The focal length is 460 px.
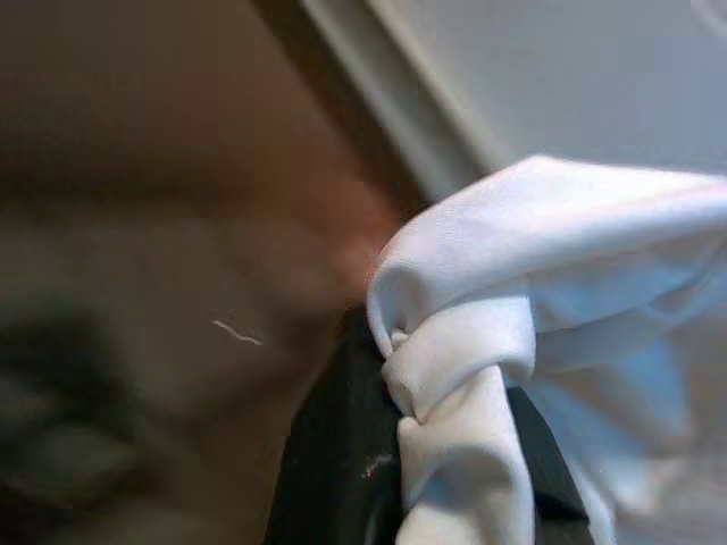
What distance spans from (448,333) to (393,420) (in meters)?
0.015

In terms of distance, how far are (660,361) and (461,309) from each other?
4.9cm

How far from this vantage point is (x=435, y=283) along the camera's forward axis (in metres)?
0.068

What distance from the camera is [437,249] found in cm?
6.8

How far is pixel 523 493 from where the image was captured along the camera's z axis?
0.188ft

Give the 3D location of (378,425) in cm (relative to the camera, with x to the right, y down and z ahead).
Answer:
(0.2, 2.1, 6.3)

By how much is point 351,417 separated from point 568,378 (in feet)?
0.162

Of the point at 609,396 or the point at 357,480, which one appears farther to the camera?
the point at 609,396

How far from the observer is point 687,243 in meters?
0.075

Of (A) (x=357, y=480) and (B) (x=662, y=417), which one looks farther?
(B) (x=662, y=417)

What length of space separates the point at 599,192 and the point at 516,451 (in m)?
0.041

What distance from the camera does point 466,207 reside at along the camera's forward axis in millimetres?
70

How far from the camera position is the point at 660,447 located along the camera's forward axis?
0.091m

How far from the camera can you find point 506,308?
72 mm

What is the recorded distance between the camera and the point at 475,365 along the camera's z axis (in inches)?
2.61

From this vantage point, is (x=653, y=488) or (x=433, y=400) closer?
(x=433, y=400)

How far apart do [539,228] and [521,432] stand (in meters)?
0.030

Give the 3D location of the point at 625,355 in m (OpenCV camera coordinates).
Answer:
(0.050, 0.016, 0.090)

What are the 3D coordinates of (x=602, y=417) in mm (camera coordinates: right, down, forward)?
(47, 28, 91)

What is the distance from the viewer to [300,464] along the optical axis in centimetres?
6.3
